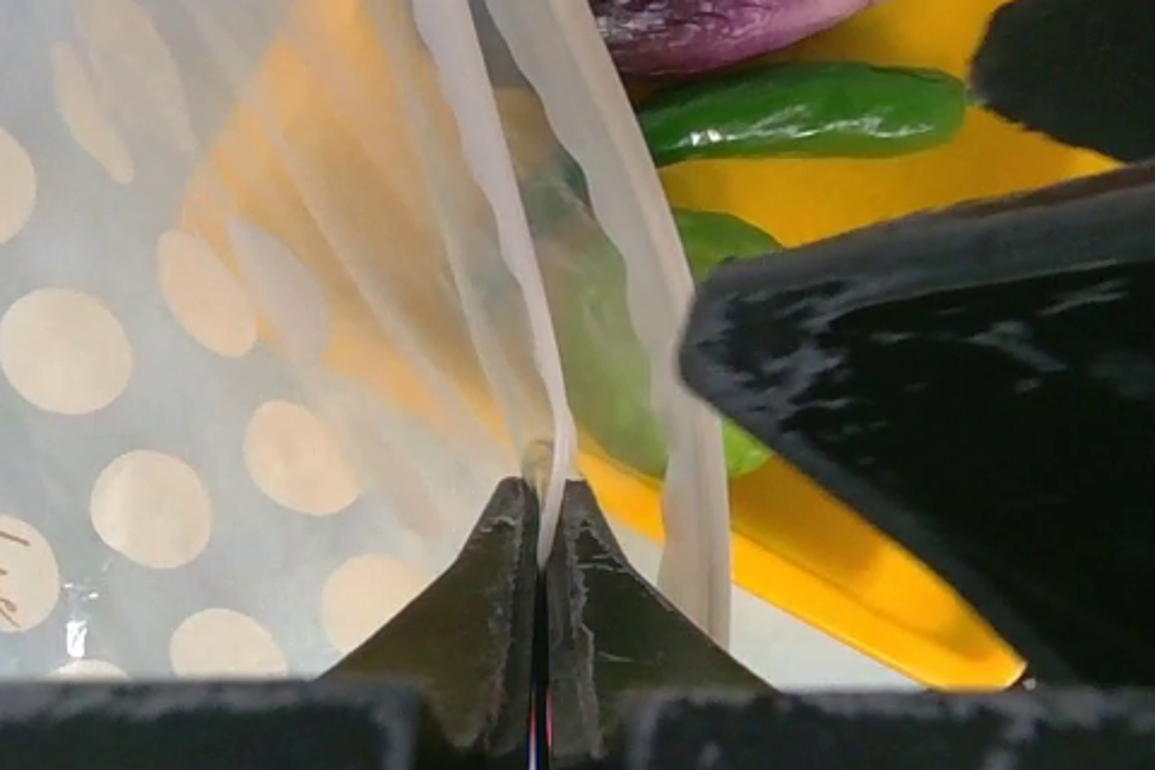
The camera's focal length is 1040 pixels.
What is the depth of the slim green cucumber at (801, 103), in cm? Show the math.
True size ≈ 2.6 cm
Edges: (800, 63), (804, 154)
Size in the image = √((804 - 800)² + (154 - 63)²) = 91 px
Distance from the camera = focal length · true size / size in the image = 1040 · 2.6 / 91 = 29.7 cm
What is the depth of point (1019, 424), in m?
0.069
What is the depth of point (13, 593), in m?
0.269
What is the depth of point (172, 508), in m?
0.273
